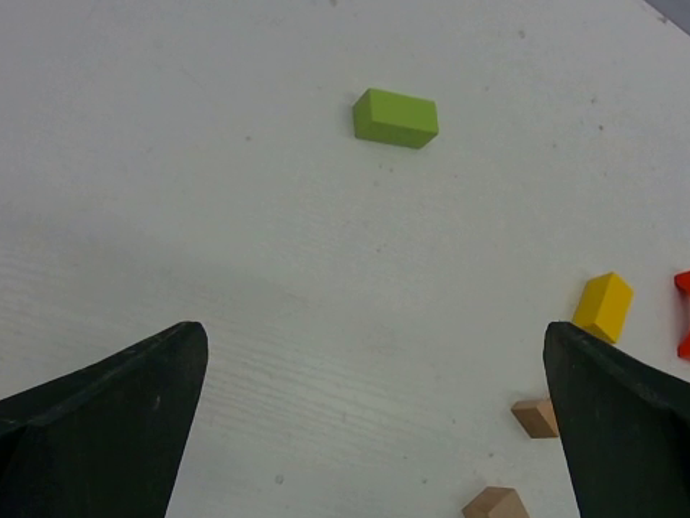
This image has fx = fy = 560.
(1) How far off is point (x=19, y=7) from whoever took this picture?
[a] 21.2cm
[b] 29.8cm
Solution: b
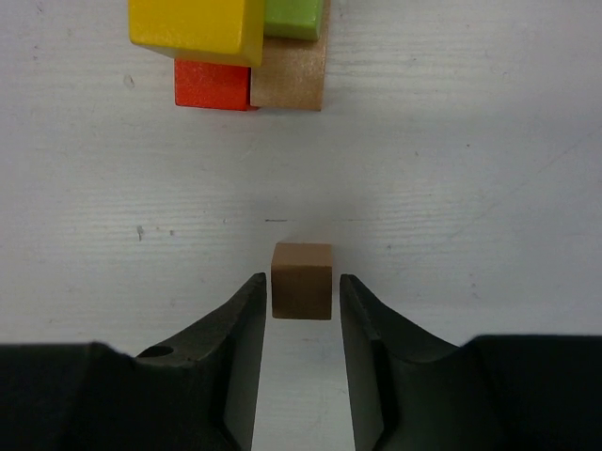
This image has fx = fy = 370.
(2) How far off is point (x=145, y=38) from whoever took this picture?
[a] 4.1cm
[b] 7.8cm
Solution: b
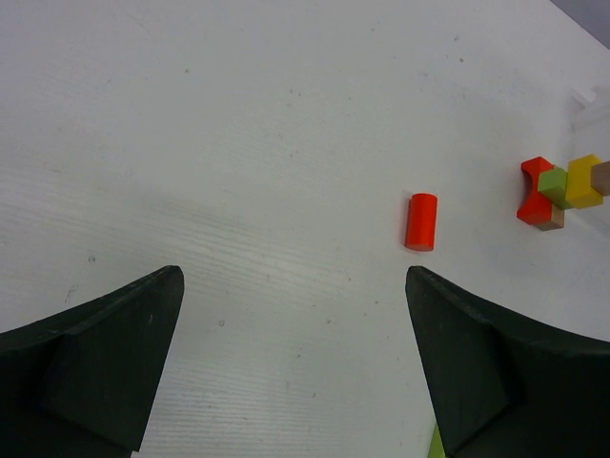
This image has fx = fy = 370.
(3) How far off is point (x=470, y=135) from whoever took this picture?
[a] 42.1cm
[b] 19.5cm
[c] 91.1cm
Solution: a
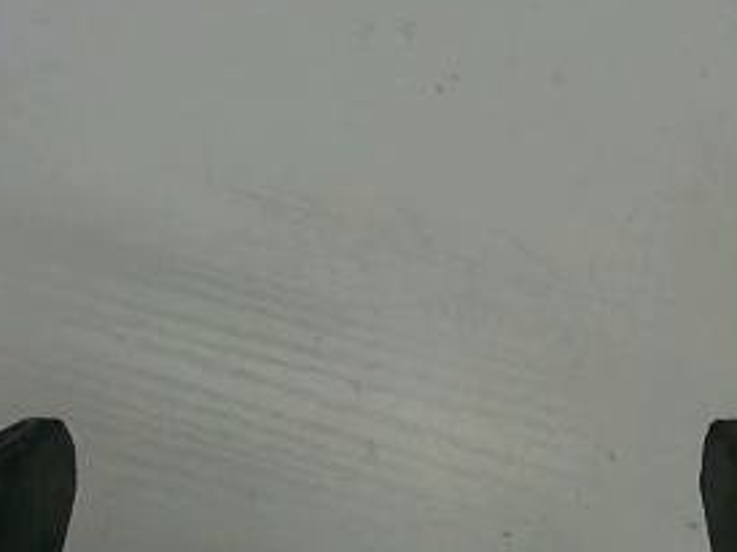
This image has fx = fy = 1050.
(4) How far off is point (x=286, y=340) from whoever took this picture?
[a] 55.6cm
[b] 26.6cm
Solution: b
